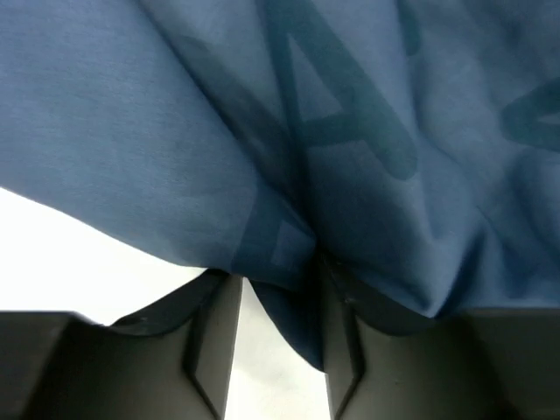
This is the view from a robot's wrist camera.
**Question:** Locate the blue cloth and estimate the distance from the camera (millimetres).
**Answer:** 289,131, 122 millimetres

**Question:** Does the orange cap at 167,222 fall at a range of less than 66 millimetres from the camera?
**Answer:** This photo doesn't show any orange cap.

